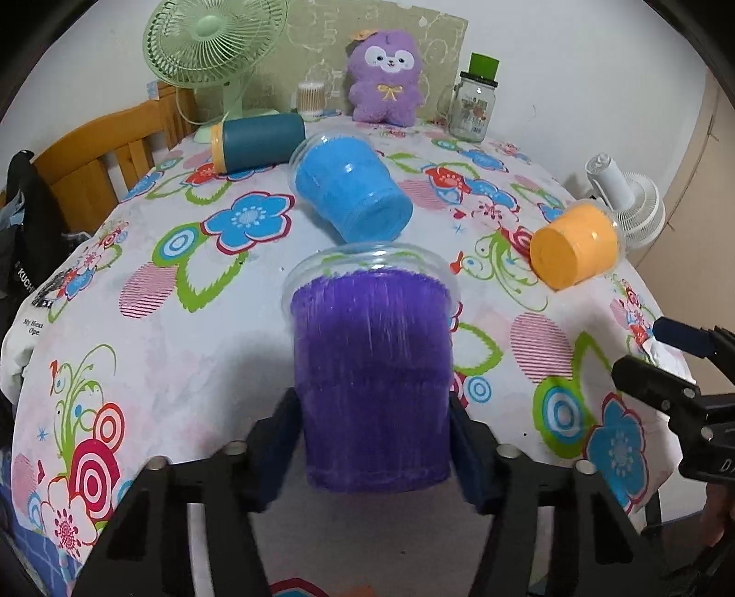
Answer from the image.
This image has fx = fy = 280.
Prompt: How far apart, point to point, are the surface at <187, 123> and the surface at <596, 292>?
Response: Straight line: 0.74 metres.

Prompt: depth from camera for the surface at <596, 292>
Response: The depth is 0.21 metres.

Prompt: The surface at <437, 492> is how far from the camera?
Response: It's about 0.11 metres away.

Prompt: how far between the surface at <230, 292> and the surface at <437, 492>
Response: Estimated: 0.17 metres.

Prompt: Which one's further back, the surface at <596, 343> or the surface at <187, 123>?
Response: It's the surface at <187, 123>.

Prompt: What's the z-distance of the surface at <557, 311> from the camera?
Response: It's roughly 0.19 metres from the lens.

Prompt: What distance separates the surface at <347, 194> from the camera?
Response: The depth is 0.17 metres.

